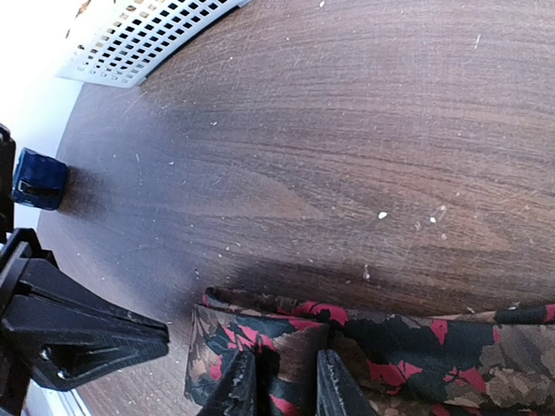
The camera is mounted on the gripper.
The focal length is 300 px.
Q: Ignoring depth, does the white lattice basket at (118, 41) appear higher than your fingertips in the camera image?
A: Yes.
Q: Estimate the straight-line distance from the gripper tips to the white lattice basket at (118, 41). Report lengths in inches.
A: The Euclidean distance from the gripper fingertips to the white lattice basket at (118, 41) is 10.9 in.
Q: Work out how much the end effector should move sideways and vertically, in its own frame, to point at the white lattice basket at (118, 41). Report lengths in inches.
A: The in-plane displacement from the gripper axis to the white lattice basket at (118, 41) amounts to 5.9 in left and 5.6 in up.
